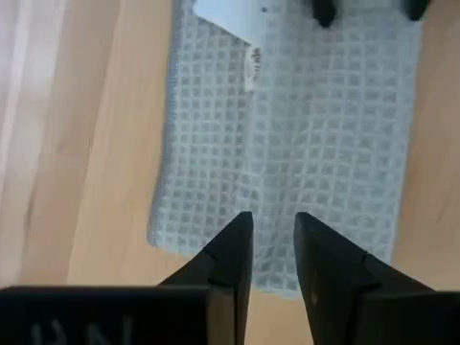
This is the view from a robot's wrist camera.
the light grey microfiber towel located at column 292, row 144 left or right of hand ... right
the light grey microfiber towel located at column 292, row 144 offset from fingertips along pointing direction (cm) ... 6.3
